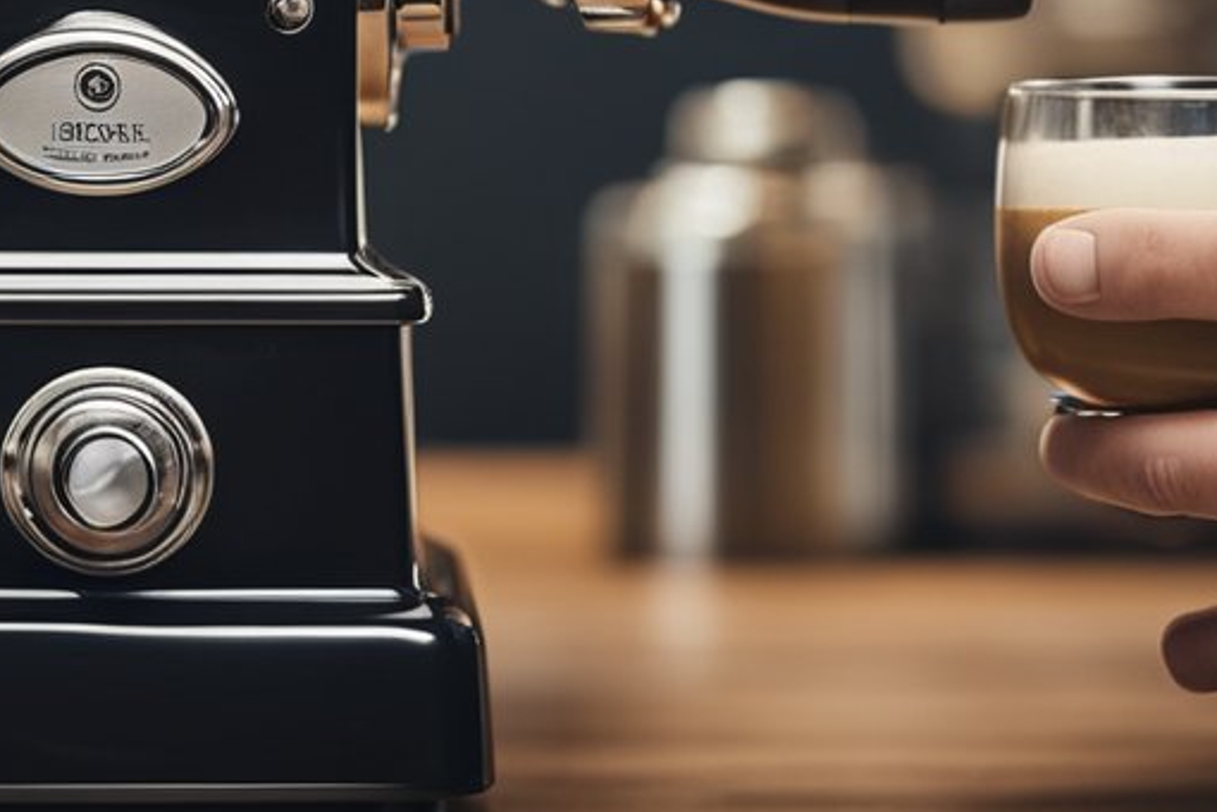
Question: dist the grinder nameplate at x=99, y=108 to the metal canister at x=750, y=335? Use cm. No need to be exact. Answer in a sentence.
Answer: The real-world distance between the grinder nameplate at x=99, y=108 and the metal canister at x=750, y=335 is approximately 55 centimetres.

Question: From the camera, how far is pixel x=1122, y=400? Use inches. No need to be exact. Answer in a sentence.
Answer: Along the camera's viewing axis, pixel x=1122, y=400 is 45 inches out.

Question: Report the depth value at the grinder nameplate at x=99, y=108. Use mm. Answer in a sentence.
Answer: From where the picture was taken, the grinder nameplate at x=99, y=108 is about 1123 millimetres away.

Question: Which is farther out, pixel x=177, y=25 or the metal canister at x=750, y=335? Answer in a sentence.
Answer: Of pixel x=177, y=25 and the metal canister at x=750, y=335, the more distant from the viewpoint is the metal canister at x=750, y=335.

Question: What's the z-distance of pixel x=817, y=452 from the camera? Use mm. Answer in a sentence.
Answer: The estimated depth of pixel x=817, y=452 from the camera is 1622 millimetres.

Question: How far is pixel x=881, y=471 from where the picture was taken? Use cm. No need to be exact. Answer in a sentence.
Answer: The range from the camera to pixel x=881, y=471 is 163 centimetres.

